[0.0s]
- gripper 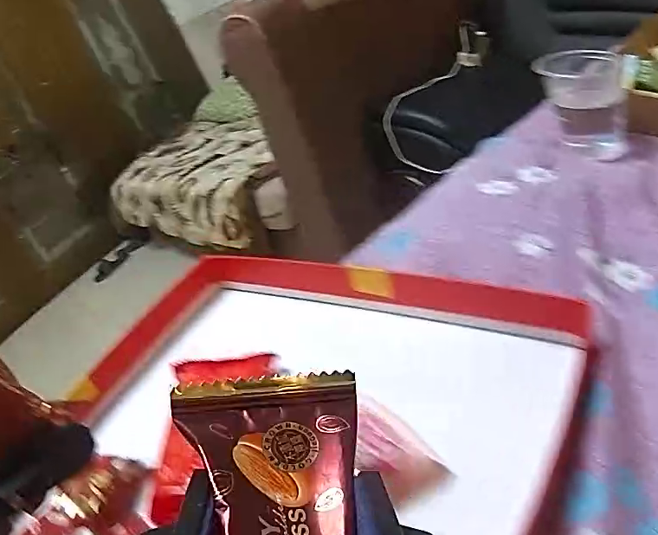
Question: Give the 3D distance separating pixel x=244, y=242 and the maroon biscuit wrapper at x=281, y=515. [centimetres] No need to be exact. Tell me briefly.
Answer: approx 173 cm

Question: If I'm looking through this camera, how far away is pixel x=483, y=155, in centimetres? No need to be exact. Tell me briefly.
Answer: I'd say 43 cm.

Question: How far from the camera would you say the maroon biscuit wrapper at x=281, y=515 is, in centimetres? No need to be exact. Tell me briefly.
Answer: 10 cm or so.

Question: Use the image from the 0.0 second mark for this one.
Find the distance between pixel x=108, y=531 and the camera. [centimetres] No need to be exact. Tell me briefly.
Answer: 21 cm, roughly.

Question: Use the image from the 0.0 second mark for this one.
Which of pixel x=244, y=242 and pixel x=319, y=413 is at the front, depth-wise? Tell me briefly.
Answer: Pixel x=319, y=413 is closest.

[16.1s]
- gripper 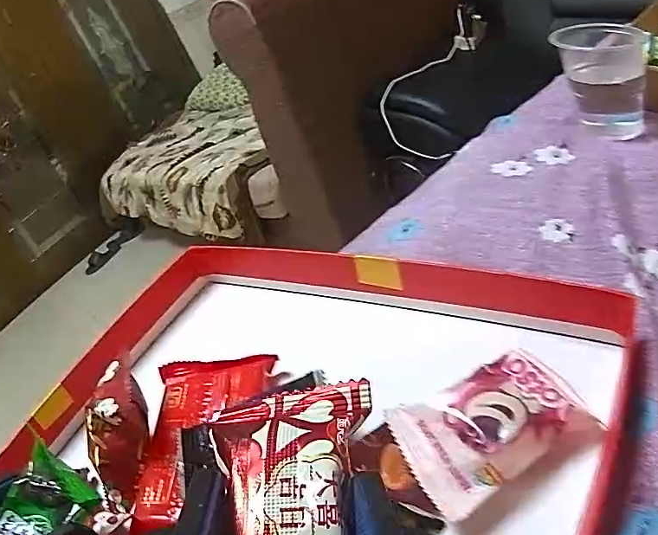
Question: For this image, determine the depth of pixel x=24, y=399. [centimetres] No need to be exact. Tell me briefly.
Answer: About 186 cm from the camera.

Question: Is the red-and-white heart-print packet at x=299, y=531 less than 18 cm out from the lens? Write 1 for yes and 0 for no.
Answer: 1

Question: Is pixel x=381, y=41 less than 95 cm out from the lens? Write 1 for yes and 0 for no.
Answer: 0

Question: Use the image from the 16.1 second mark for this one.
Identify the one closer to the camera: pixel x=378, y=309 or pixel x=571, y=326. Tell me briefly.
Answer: Going with pixel x=571, y=326.

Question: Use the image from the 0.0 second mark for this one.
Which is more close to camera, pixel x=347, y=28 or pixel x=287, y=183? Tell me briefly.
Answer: Pixel x=347, y=28 sits closer.

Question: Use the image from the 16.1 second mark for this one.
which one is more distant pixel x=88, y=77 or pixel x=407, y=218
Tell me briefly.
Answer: pixel x=88, y=77

